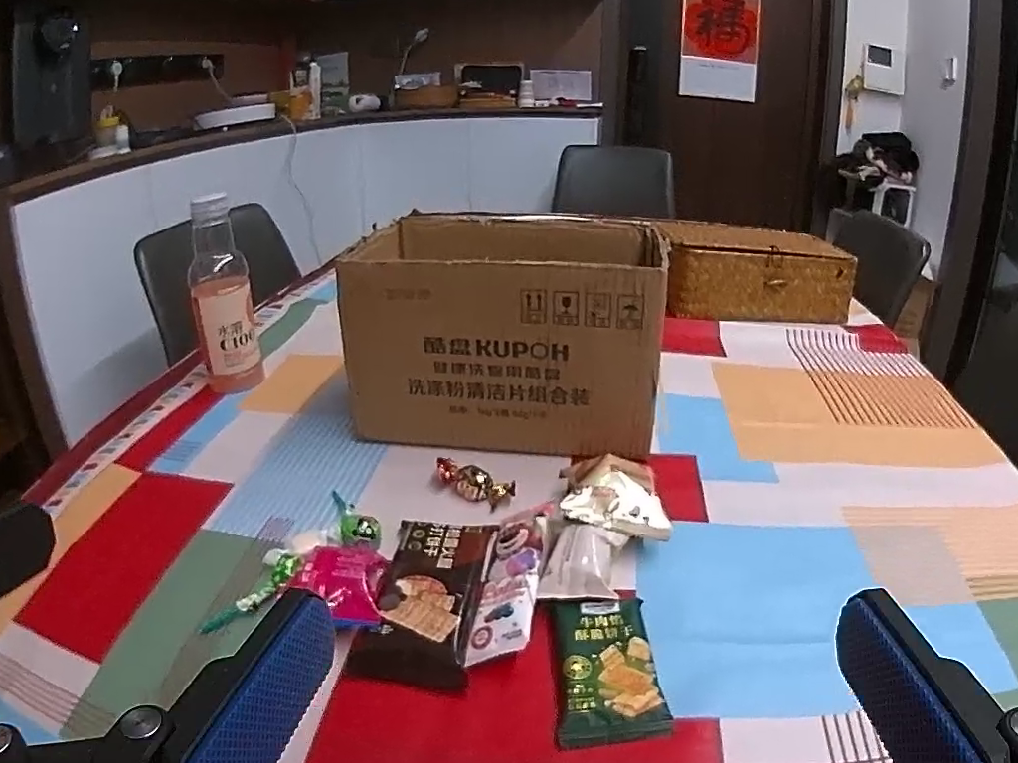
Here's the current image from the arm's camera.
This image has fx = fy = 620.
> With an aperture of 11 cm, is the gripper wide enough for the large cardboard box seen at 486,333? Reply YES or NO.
NO
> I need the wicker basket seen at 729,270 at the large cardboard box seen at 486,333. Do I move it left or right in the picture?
left
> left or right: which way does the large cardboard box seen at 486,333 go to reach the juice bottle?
left
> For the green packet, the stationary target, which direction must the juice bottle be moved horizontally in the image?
right
